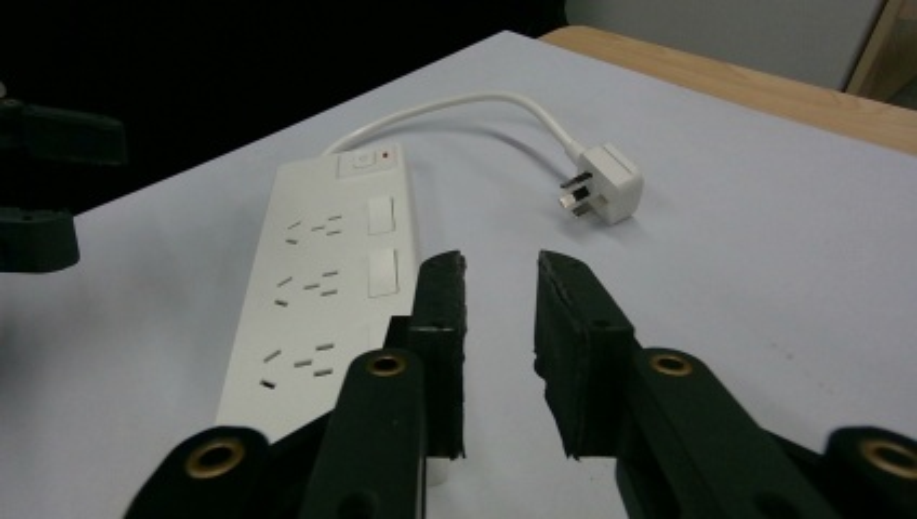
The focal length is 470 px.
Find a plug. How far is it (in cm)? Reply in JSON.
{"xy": [602, 191], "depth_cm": 25.1}
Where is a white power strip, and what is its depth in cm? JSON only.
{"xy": [331, 280], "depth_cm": 22.9}
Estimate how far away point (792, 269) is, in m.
0.223
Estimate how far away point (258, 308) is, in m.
0.223
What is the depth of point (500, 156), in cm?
32.7
